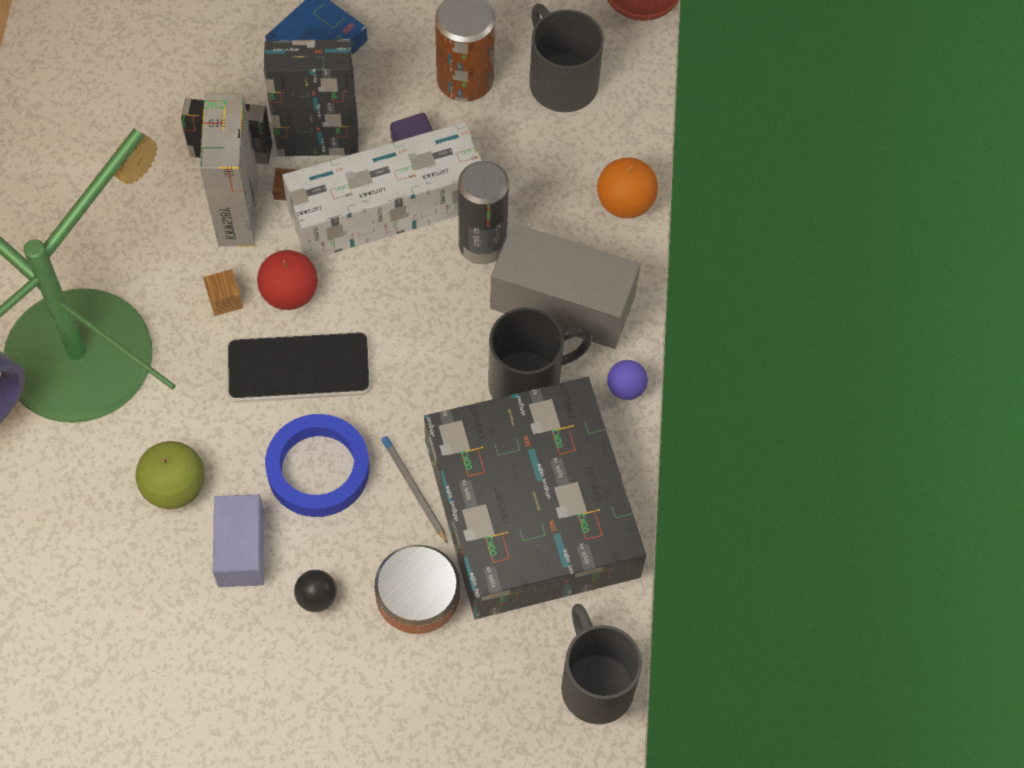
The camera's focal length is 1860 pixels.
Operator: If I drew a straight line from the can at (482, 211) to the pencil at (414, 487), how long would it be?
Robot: Approx. 0.30 metres
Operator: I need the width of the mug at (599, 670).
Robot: Approx. 0.08 metres
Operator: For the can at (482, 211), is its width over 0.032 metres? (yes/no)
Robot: Yes
